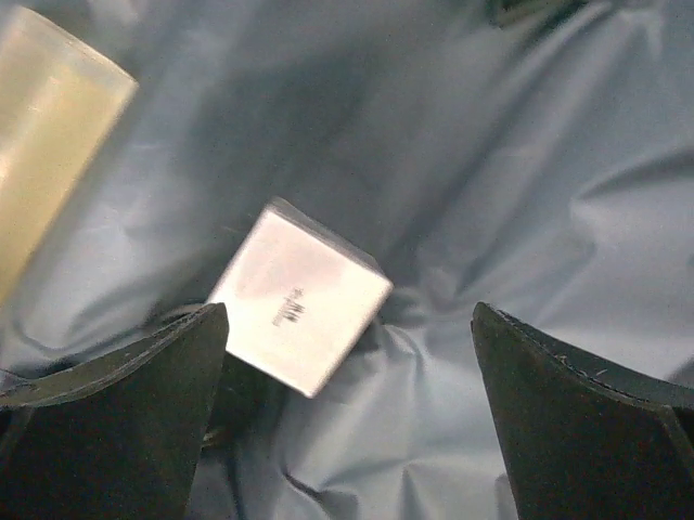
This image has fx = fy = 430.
Q: Which way should the gripper move sideways to back away from the cream cylinder at (x=49, y=141), right or left, from the camera's view?
A: right
Q: Measuring the gap starting at the cream cylinder at (x=49, y=141) and ending at the gripper, which direction would the ruler point, from the camera's view, right or left?
A: right
